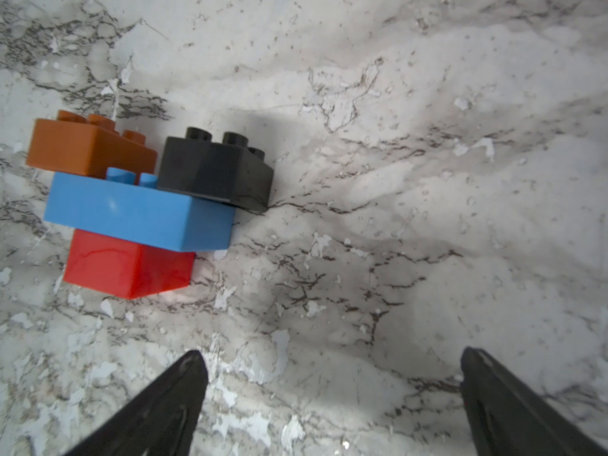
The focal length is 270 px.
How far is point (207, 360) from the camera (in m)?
0.122
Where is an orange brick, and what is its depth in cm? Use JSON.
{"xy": [76, 145], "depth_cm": 10.7}
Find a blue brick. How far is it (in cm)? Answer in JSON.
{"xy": [146, 215], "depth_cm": 9.7}
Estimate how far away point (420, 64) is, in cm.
11.8
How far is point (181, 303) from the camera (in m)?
0.127
